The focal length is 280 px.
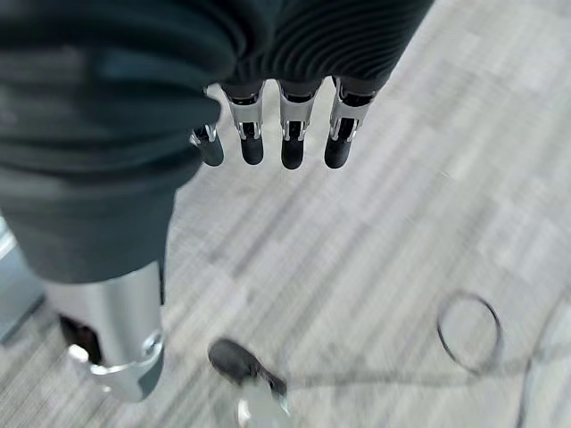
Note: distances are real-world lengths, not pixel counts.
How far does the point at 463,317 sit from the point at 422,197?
0.276 meters

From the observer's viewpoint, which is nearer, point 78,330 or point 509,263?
point 78,330

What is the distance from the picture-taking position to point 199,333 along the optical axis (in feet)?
2.008

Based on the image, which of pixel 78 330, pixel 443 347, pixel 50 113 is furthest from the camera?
pixel 443 347

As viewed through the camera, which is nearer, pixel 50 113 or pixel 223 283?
pixel 50 113

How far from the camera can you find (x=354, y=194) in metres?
0.669

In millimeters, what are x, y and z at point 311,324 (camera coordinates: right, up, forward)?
(86, -210, 613)

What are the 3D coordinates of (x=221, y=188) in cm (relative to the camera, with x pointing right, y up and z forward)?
(-12.2, 9.4, 68.4)

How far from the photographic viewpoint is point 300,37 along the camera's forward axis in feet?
0.255

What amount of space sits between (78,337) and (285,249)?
58.3 centimetres

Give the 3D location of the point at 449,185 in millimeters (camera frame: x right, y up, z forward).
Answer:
(416, 97, 667)

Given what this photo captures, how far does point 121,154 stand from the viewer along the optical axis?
0.052m

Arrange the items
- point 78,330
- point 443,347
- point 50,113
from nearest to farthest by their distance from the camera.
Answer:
point 50,113 < point 78,330 < point 443,347

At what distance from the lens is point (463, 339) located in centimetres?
60.0

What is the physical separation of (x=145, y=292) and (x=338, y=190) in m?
0.641

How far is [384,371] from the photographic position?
1.952 feet

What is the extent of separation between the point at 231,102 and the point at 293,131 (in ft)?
0.139

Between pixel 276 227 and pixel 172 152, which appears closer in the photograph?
pixel 172 152

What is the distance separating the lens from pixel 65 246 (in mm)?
55

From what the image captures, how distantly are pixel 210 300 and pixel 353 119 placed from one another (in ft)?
1.827

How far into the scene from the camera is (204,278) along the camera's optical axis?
638 millimetres

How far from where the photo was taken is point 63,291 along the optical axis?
61 mm

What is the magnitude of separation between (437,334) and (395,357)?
102 millimetres
